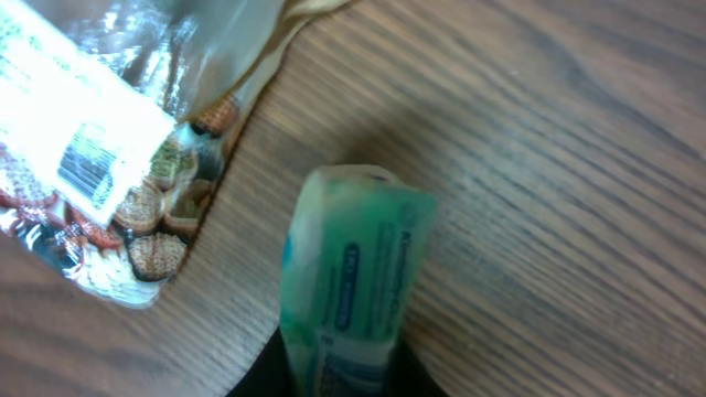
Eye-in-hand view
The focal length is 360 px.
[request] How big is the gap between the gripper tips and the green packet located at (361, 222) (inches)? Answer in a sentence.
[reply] Right now, the green packet located at (361, 222) is 1.6 in from the gripper tips.
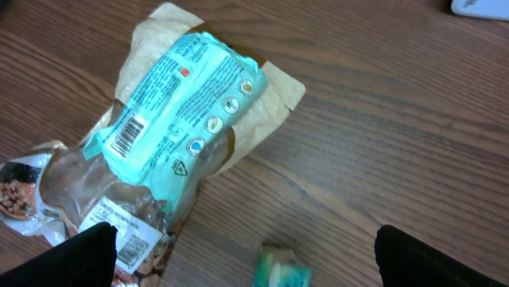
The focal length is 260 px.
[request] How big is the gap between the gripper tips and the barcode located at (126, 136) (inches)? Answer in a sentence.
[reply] Right now, the barcode located at (126, 136) is 4.4 in from the gripper tips.
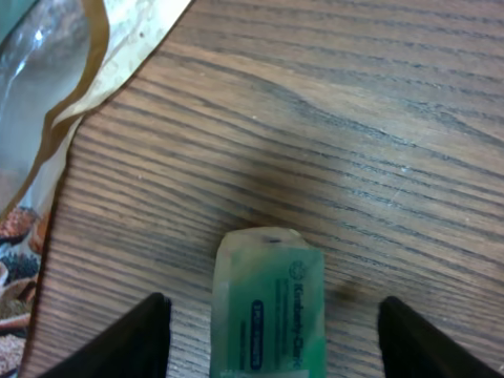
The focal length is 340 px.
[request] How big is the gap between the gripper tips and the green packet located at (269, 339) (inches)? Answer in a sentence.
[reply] Right now, the green packet located at (269, 339) is 0.9 in from the gripper tips.
